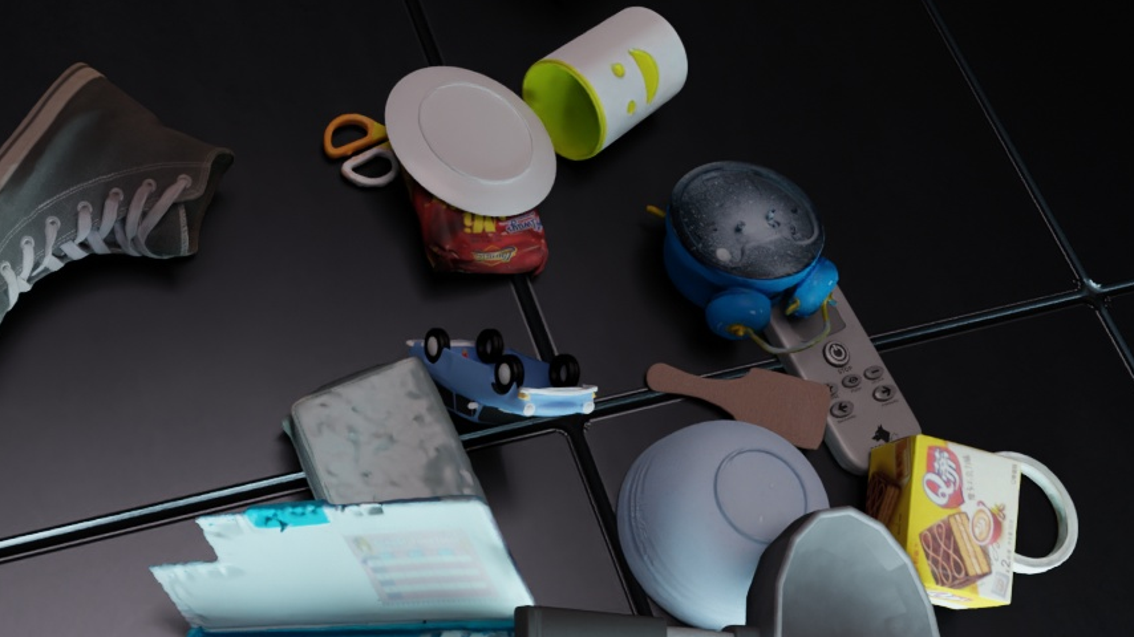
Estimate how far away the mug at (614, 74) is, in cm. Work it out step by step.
Edges: (543, 124), (681, 39)
Physical size across the line of sight ~ 12.5 cm
Size in the image = sqrt((681 - 543)**2 + (124 - 39)**2) = 162 px
Focal length ~ 1220 px
Distance = focal length * physical size / size in the image = 1220 * 12.5 / 162 = 94.1 cm
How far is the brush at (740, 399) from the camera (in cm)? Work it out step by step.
Edges: (646, 372), (826, 420)
Physical size across the line of sight ~ 13.6 cm
Size in the image = sqrt((826 - 646)**2 + (420 - 372)**2) = 186 px
Distance = focal length * physical size / size in the image = 1220 * 13.6 / 186 = 89.2 cm
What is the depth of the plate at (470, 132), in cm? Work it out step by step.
Edges: (389, 143), (552, 144)
Physical size across the line of sight ~ 11.8 cm
Size in the image = sqrt((552 - 389)**2 + (144 - 143)**2) = 163 px
Distance = focal length * physical size / size in the image = 1220 * 11.8 / 163 = 88.3 cm
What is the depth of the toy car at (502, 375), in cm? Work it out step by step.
Edges: (407, 342), (594, 409)
Physical size across the line of sight ~ 12.7 cm
Size in the image = sqrt((594 - 407)**2 + (409 - 342)**2) = 199 px
Distance = focal length * physical size / size in the image = 1220 * 12.7 / 199 = 77.9 cm
